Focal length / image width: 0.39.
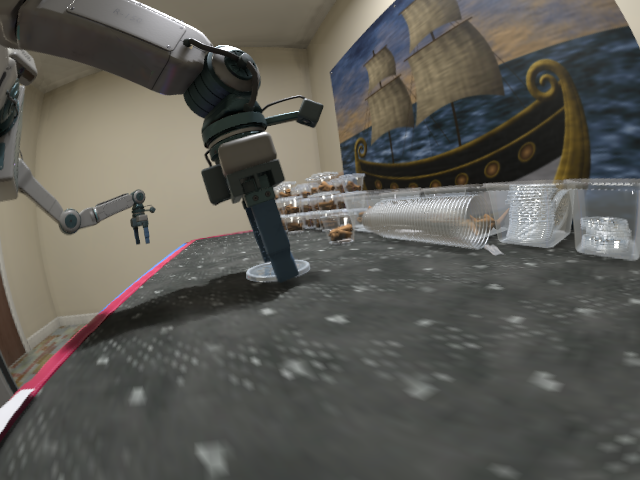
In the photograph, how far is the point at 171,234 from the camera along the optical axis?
1888mm

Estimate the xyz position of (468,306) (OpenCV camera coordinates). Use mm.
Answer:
(92, 41, 132)

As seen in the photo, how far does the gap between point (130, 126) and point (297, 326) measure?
250.2 cm

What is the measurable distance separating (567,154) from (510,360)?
0.435 m

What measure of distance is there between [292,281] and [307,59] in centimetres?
271.0

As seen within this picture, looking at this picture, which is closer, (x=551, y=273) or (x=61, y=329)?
(x=551, y=273)

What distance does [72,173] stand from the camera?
4.734 feet

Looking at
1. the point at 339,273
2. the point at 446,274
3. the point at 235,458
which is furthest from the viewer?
the point at 339,273

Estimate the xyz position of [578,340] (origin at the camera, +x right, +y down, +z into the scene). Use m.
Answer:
(0.123, 0.048, 0.065)

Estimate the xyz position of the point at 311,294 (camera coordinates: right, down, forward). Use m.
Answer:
(-0.007, 0.044, 0.196)

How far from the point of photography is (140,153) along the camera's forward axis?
1704mm

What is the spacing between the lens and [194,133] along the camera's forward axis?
6.119 feet

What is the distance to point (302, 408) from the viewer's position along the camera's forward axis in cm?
7.5

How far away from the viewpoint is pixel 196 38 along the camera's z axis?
0.167 meters

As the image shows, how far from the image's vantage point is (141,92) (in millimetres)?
1612

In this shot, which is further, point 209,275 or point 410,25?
point 410,25

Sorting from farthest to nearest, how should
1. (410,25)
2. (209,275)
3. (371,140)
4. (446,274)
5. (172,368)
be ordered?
1. (371,140)
2. (410,25)
3. (209,275)
4. (446,274)
5. (172,368)

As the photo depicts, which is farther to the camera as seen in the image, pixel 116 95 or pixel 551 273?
pixel 116 95

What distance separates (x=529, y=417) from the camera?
44mm

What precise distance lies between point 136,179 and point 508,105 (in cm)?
242.2

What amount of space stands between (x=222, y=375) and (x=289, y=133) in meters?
2.337

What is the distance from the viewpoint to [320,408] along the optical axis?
75mm

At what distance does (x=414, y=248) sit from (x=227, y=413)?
297mm
